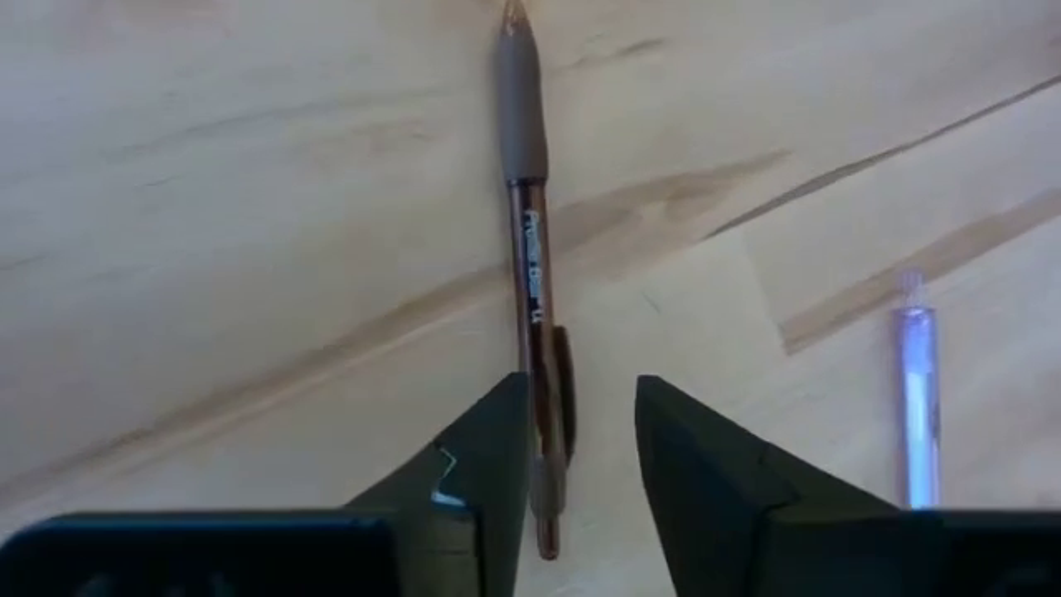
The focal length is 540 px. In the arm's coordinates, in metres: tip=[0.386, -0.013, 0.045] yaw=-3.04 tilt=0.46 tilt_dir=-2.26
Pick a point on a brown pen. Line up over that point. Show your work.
Brown pen: pixel (524, 151)
Where the gripper would land: (536, 374)
Gap right in the picture ≈ -0.003 m
Gap up in the picture ≈ 0.057 m
Picture right, in the arm's axes = (cos(yaw), sin(yaw)) = (cos(-3.04), sin(-3.04)) = (-0.995, -0.101)
Picture up, in the arm's axes = (-sin(yaw), cos(yaw)) = (0.101, -0.995)
Move = gap right × picture right + gap up × picture up = -0.003 × (-0.995, -0.101) + 0.057 × (0.101, -0.995) = (0.009, -0.056) m
Goal = tip + move = (0.386, -0.013) + (0.009, -0.056) = (0.395, -0.069) m
Length of the move = √(0.009² + (-0.056)²) = 0.057 m
Lined up already (within 0.02 m)? 0.057 ≥ 0.02, so no
